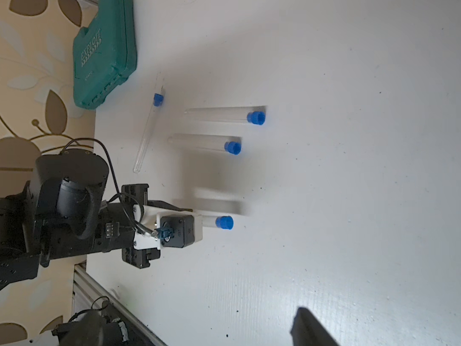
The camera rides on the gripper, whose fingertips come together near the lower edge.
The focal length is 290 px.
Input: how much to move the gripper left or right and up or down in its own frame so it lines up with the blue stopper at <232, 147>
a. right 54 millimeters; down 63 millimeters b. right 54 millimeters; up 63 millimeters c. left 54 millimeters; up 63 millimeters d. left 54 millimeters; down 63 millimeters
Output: a
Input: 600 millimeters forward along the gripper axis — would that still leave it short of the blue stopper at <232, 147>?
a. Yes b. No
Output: b
